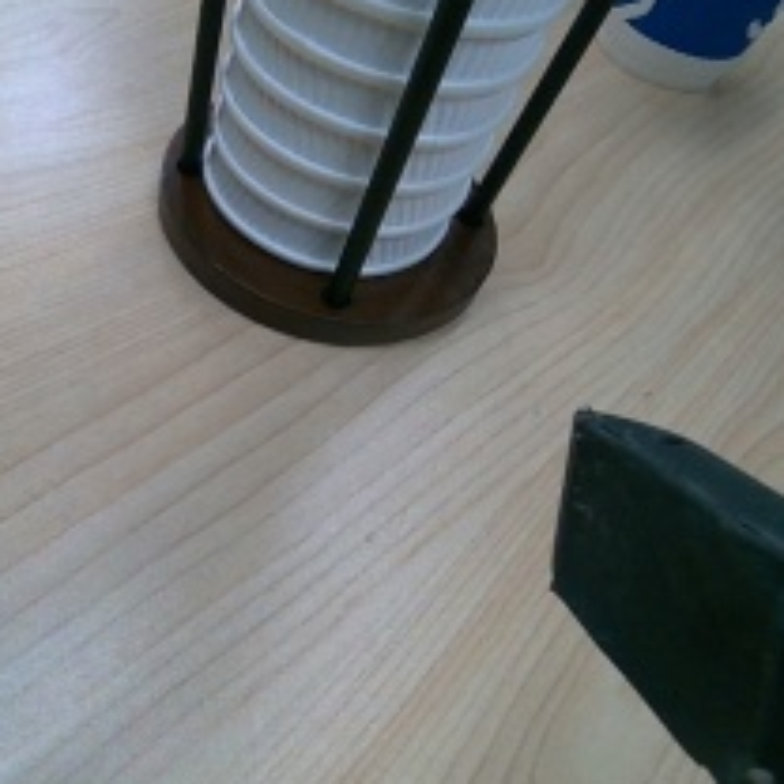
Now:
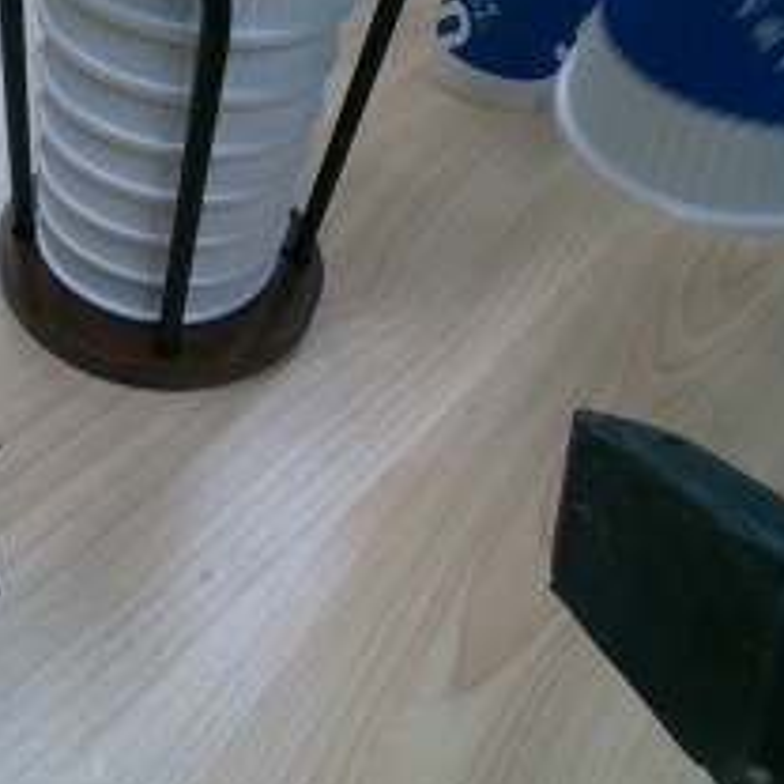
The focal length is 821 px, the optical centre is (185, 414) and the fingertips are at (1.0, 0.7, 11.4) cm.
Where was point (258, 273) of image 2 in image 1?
[434, 231]
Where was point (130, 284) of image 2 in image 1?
[308, 227]
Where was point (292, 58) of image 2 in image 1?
out of view
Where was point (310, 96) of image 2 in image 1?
[540, 36]
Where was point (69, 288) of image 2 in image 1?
[237, 228]
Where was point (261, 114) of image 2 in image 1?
[490, 51]
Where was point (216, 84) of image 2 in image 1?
[459, 16]
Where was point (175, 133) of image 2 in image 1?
[395, 63]
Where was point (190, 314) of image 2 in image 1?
[367, 265]
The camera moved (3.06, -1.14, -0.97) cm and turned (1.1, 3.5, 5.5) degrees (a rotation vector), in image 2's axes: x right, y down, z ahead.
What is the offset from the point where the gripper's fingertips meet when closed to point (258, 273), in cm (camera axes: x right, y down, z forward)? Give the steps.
Match in image 1: (434, 231)
Lens distortion: small
With the camera's turn undone = (434, 231) rotated by (-1.1, -3.5, -5.5) degrees = (362, 230)
Shift in x = 362 - 258 = 104 px
Pixels from centre = 362 - 185 = 177 px
Depth = (focal length · move right - pixels from centre · move ahead) / shift = (821 · 3.06 - 177 · (-0.97)) / 104 = (2512.26 - (-171.69)) / 104 = 2683.95 / 104 = 25.8 cm
Right of the camera = (x - centre x) · depth / focal length = (258 - 185) · 25.8 / 821 = 2.3 cm
Down from the camera = (y - centre y) · depth / focal length = (273 - 414) · 25.8 / 821 = -4.4 cm
Offset = (right, down, depth) - fingertips = (2.3, -4.4, 25.8) - (1.0, 0.7, 11.4) = (1.3, -5.1, 14.4) cm
Between the fingers? no
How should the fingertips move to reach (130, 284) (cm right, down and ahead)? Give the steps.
Match in image 1: (308, 227)
Lens distortion: small
With the camera's turn undone = (308, 227) rotated by (-1.1, -3.5, -5.5) degrees = (239, 236)
Shift in x = 239 - 130 = 109 px
Pixels from centre = 239 - 185 = 54 px
Depth = (focal length · move right - pixels from centre · move ahead) / shift = (821 · 3.06 - 54 · (-0.97)) / 109 = (2512.26 - (-52.38)) / 109 = 2564.64 / 109 = 23.5 cm
Right of the camera = (x - centre x) · depth / focal length = (130 - 185) · 23.5 / 821 = -1.6 cm
Down from the camera = (y - centre y) · depth / focal length = (284 - 414) · 23.5 / 821 = -3.7 cm
Offset = (right, down, depth) - fingertips = (-1.6, -3.7, 23.5) - (1.0, 0.7, 11.4) = (-2.6, -4.4, 12.1) cm
Between the fingers? no
